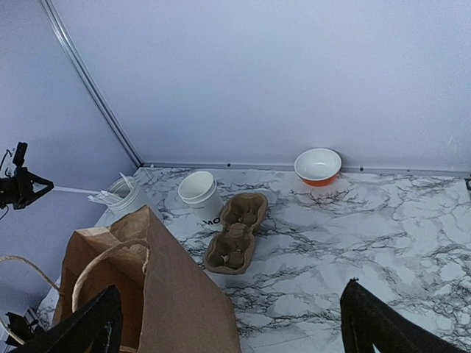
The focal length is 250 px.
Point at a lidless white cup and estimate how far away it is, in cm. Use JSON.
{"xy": [207, 198], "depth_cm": 55.7}
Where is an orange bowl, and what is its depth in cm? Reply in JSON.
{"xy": [318, 165], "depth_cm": 62.4}
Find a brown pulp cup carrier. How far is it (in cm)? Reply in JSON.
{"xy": [229, 253], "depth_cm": 54.7}
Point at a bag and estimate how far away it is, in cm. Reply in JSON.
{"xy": [175, 310], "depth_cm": 21.6}
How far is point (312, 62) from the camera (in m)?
0.49
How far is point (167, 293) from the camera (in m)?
0.22
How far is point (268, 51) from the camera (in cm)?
51.2
